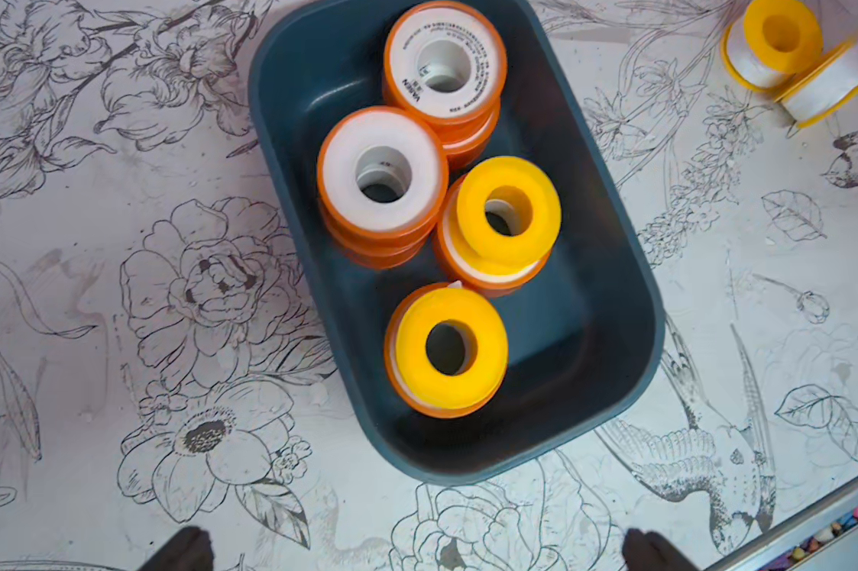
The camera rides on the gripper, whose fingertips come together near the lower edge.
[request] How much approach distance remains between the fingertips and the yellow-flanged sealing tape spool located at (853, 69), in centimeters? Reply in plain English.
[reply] In the gripper's forward direction, the gap from the tips to the yellow-flanged sealing tape spool located at (853, 69) measures 26.8 centimeters.
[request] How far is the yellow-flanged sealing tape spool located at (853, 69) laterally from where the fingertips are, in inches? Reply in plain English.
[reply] To be in line with the yellow-flanged sealing tape spool located at (853, 69), the fingertips should slide 10.3 inches to the right.
